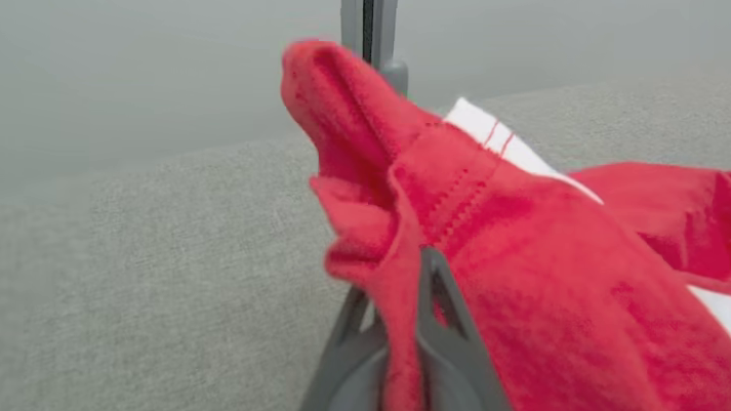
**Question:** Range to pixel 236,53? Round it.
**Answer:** The range from the camera to pixel 236,53 is 0.58 m.

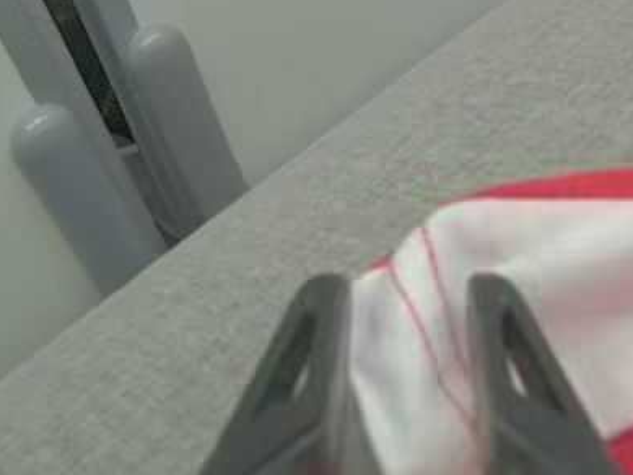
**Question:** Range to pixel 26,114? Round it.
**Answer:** The range from the camera to pixel 26,114 is 0.42 m.

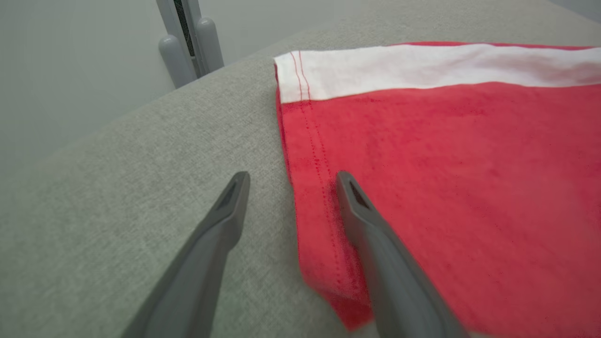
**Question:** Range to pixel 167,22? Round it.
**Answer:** The range from the camera to pixel 167,22 is 0.36 m.

